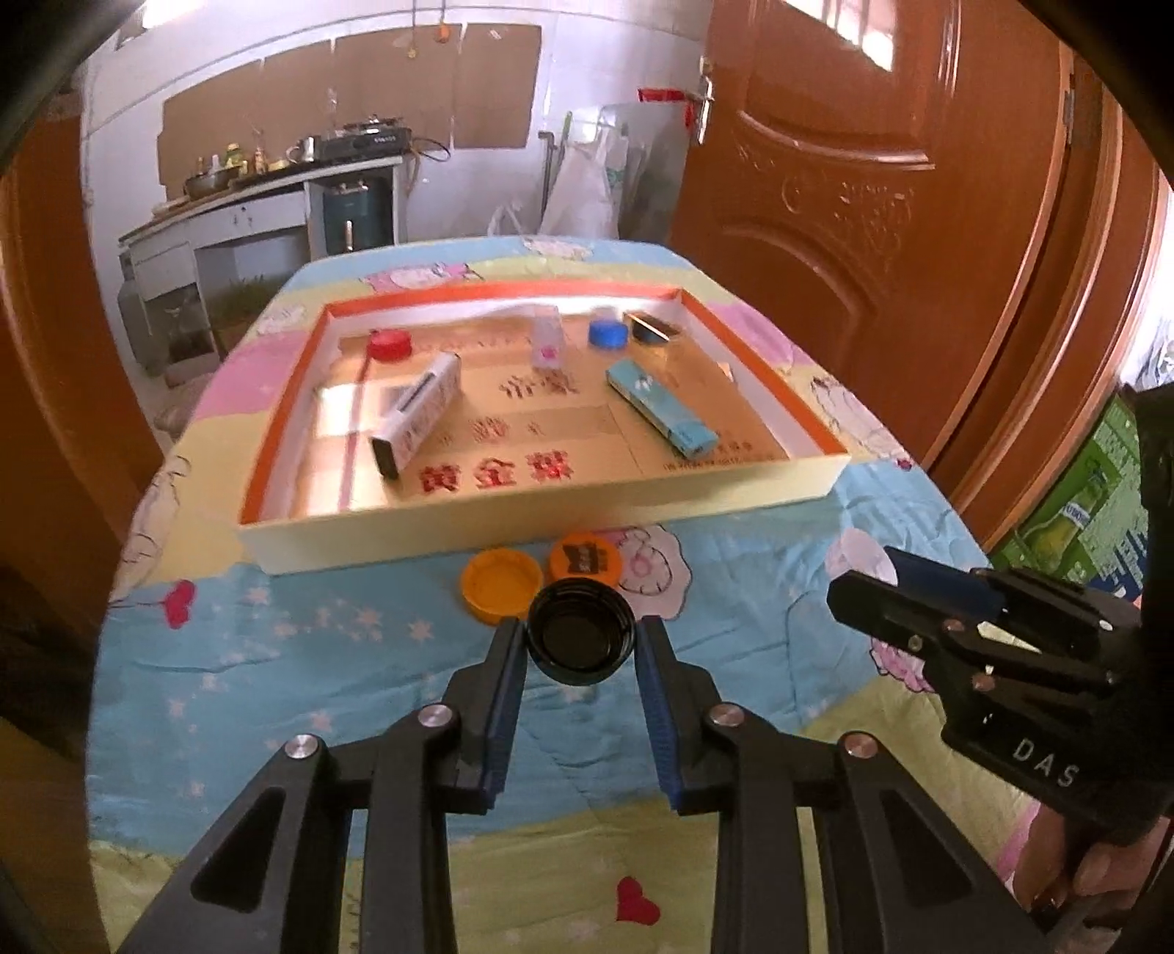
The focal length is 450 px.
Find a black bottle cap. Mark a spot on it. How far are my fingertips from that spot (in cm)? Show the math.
Where the fingertips would meet: at (582, 631), depth ≈ 13.1 cm
Black bottle cap: at (580, 627), depth ≈ 12.4 cm
Forward = object depth - fingertip depth = 12.4 - 13.1 = -0.7 cm
Right of the fingertips ≈ 0.0 cm
Down from the fingertips ≈ -0.3 cm
Total distance = √(forward² + right² + down²) = √((-0.7)² + 0.0² + (-0.3)²) = 0.8 cm
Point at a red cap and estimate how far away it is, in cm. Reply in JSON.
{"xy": [393, 343], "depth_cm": 27.4}
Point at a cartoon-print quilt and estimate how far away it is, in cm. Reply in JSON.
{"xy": [221, 660], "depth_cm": 13.0}
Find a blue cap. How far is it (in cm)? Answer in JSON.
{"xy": [605, 332], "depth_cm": 31.1}
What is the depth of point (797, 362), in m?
0.37
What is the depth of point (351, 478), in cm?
20.3
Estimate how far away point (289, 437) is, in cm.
20.2
